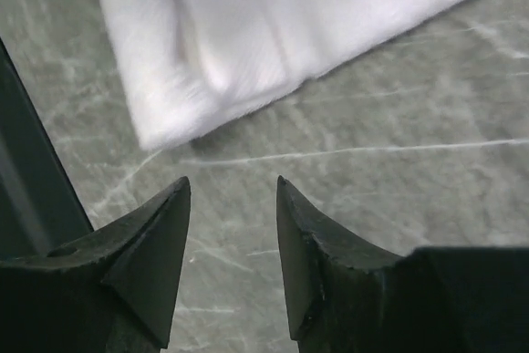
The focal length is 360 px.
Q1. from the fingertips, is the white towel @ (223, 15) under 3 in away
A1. No.

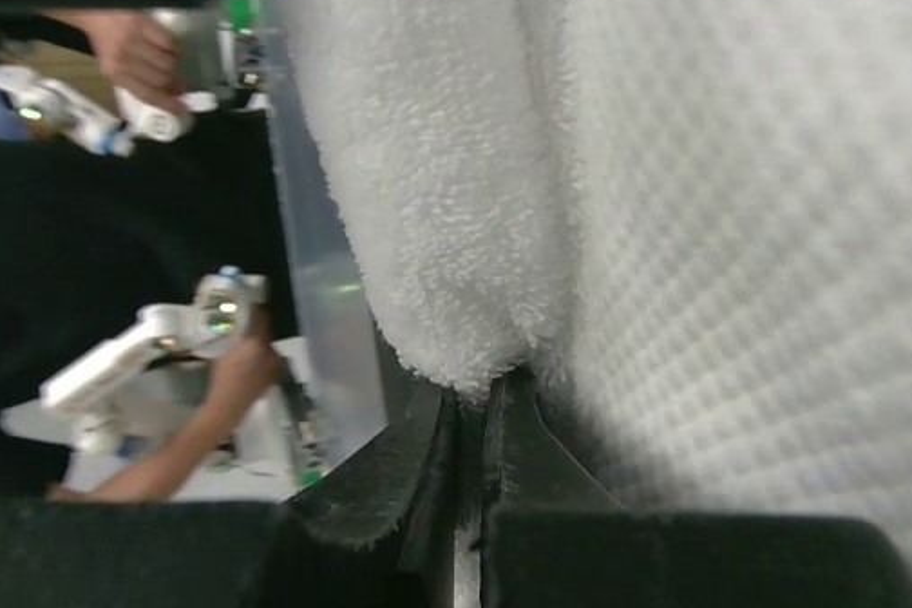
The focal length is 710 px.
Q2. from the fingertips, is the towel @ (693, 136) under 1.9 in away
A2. No.

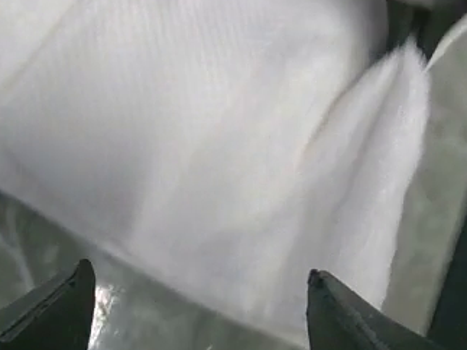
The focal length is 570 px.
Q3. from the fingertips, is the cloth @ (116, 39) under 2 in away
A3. No.

